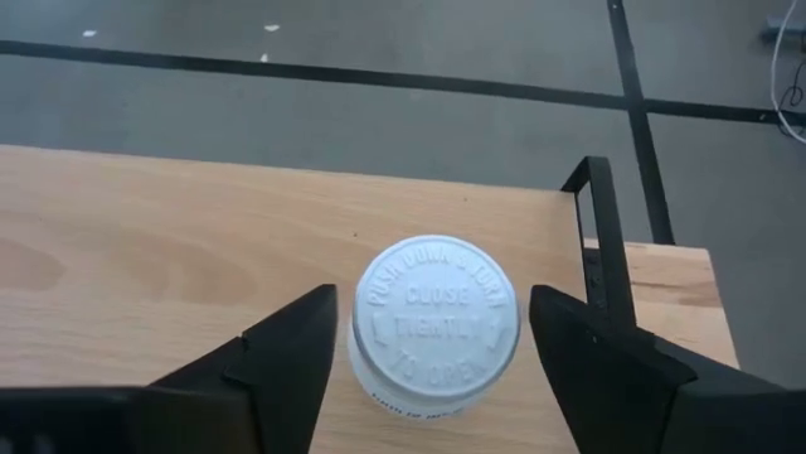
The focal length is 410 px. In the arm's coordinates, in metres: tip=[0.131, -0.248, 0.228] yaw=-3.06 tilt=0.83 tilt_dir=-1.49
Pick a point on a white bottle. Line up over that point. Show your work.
White bottle: at (432, 324)
Going straight down, the gripper lands at: (439, 298)
Offset right in the image: about -0.003 m
Offset up in the image: about -0.008 m
Image right, in the arm's axes = (cos(yaw), sin(yaw)) = (cos(-3.06), sin(-3.06)) = (-0.997, -0.082)
Image up, in the arm's axes = (-sin(yaw), cos(yaw)) = (0.082, -0.997)
Move = offset right * image right + offset up * image up = -0.003 * (-0.997, -0.082) + (-0.008) * (0.082, -0.997) = (0.002, 0.008) m
New position = tip + move = (0.131, -0.248) + (0.002, 0.008) = (0.133, -0.240) m
Length of the move = sqrt(0.002^2 + 0.008^2) = 0.008 m
Lined up already (within 0.02 m)? 0.008 < 0.02, so yes
